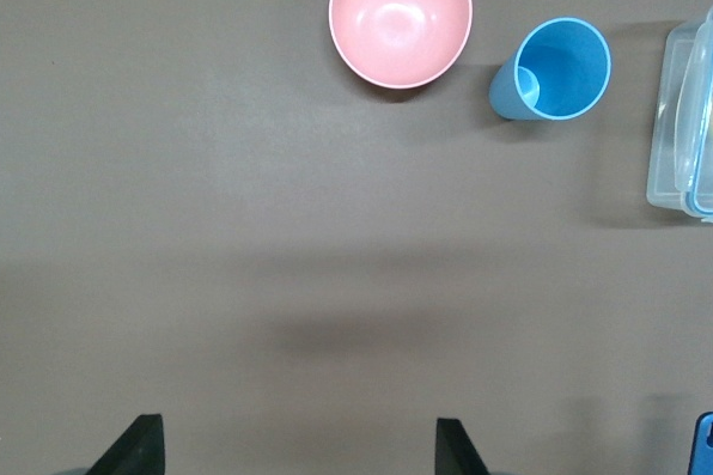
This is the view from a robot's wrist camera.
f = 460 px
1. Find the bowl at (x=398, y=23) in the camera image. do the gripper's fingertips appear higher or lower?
lower
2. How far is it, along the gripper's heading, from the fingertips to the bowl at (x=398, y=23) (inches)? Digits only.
13.3
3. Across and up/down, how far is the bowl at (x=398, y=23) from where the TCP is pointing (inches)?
right by 3.1, then up by 10.3
